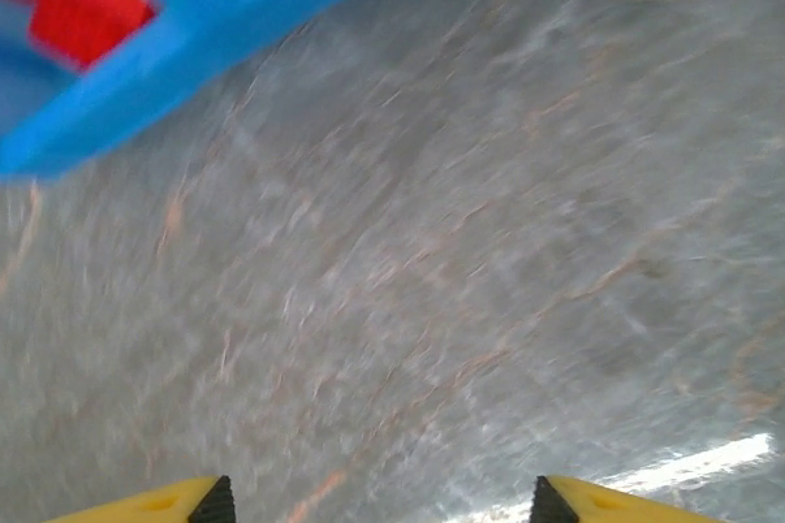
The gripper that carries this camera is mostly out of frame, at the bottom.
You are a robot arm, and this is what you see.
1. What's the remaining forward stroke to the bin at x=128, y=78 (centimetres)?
16.2 cm.
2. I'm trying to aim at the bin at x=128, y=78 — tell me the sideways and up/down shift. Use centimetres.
Left by 10.5 cm / up by 6.7 cm.
